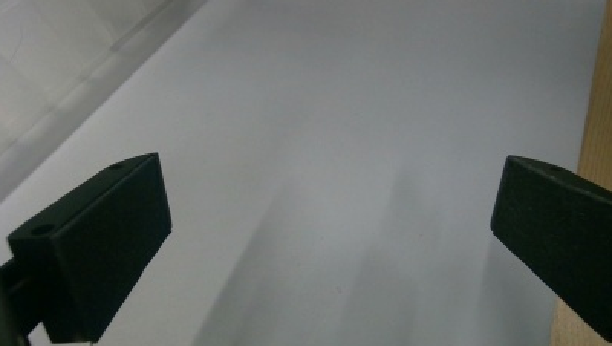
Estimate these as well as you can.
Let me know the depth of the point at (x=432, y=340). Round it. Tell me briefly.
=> Estimated at 11 cm.
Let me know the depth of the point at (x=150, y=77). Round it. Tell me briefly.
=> Estimated at 19 cm.
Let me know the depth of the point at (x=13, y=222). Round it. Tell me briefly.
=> Estimated at 15 cm.
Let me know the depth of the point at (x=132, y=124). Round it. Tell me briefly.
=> Estimated at 17 cm.
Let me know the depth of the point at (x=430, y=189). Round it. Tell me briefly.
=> Estimated at 14 cm.
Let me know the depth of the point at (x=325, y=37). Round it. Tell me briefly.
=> Estimated at 20 cm.
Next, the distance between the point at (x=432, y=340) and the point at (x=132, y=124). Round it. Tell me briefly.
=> Somewhere around 17 cm.
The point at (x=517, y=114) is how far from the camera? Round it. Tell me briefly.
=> Close to 16 cm.
